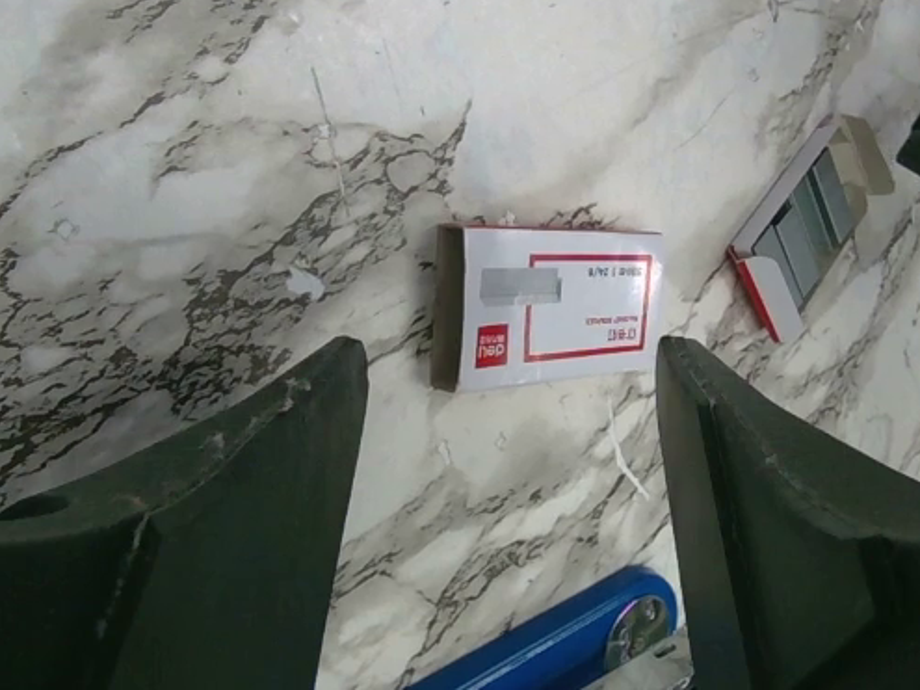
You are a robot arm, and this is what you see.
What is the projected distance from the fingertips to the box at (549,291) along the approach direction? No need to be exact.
about 4 cm

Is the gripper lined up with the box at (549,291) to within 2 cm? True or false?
false

